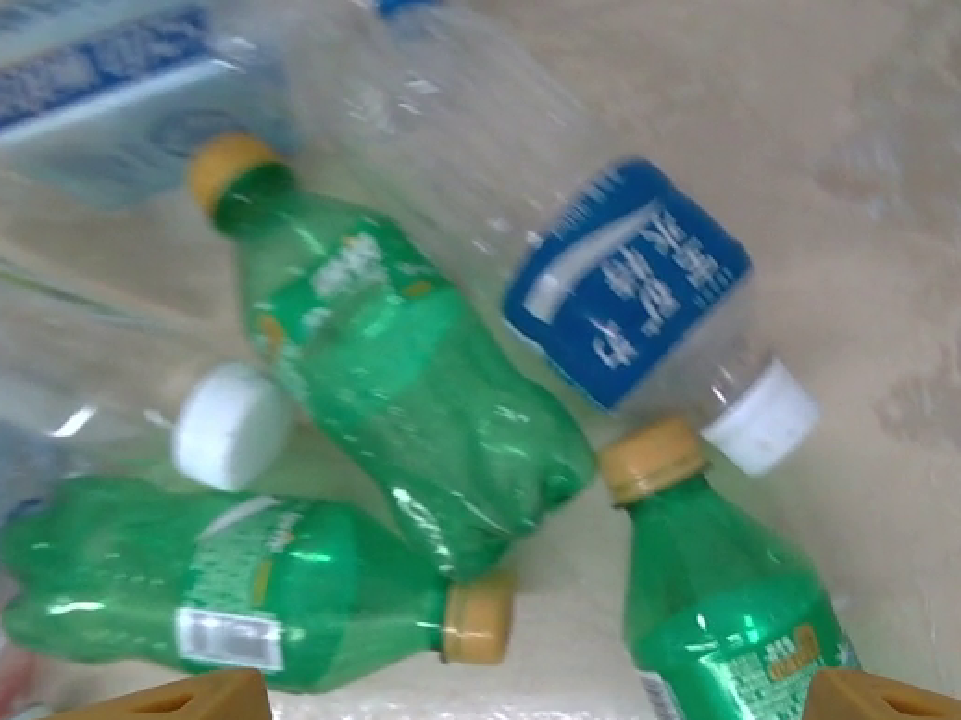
Input: Which way should the gripper move sideways to line up with the blue label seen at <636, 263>, left or right?
Output: right
Input: If the goal is to move the gripper away from the green bottle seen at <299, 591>, is the correct sideways direction left or right?
Output: right
Input: Please indicate whether the yellow cap seen at <660, 454> is to the right or left of the gripper jaws in the image.
Output: right
Input: which way would the white cap seen at <771, 417> have to go, left or right, to be in the middle of the frame horizontally?
Output: left
Input: To get to the blue label, what vertical direction in the photo does the green bottle need to move in?
Output: up
Input: Hey, if I nudge the gripper 10 in forward, are the fingertips going to end up past the blue label? (Y/N)
Output: Y
